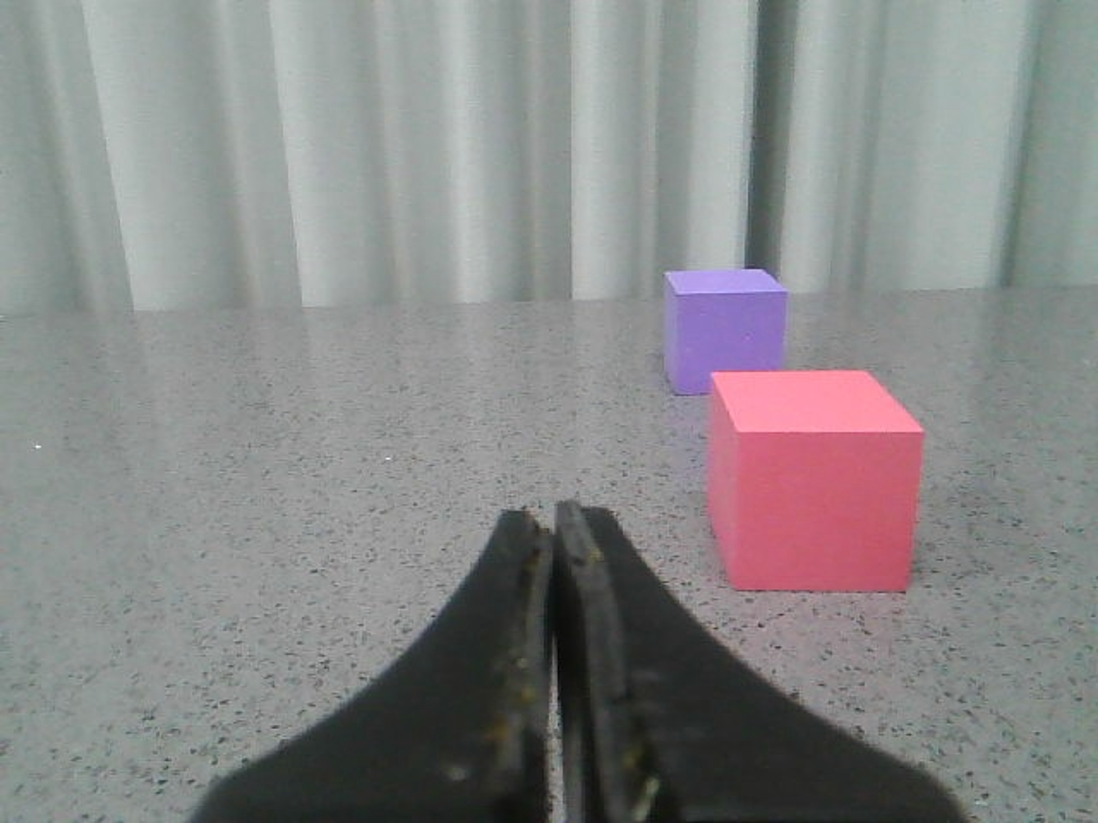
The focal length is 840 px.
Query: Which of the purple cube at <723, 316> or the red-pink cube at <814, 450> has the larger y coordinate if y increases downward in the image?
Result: the red-pink cube
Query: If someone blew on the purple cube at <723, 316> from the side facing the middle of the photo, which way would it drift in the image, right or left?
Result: right
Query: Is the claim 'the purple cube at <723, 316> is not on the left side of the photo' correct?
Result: yes
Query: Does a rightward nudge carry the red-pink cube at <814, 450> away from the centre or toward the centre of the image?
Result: away from the centre
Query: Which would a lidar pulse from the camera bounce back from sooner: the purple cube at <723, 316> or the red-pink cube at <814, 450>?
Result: the red-pink cube
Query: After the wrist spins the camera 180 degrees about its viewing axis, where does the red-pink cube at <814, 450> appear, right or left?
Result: left
